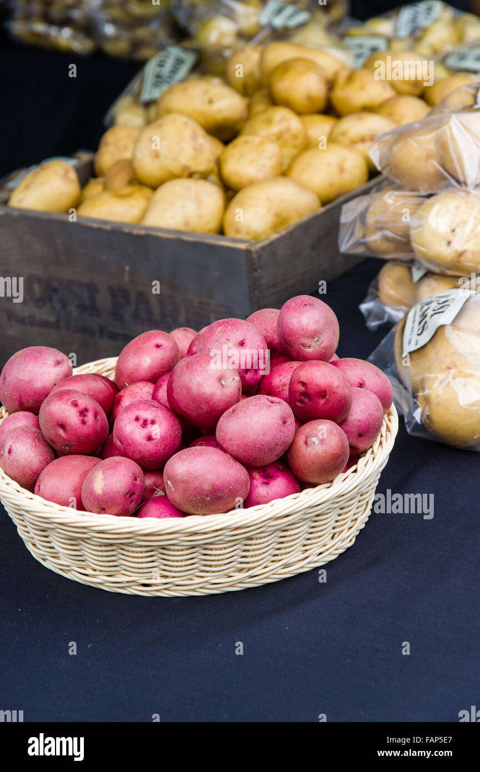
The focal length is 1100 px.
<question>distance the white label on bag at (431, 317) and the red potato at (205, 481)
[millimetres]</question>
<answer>approx 287 millimeters</answer>
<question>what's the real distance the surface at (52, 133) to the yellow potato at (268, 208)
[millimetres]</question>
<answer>Best guess: 627 millimeters.</answer>
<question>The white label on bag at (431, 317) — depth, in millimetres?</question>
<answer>That's 958 millimeters.</answer>
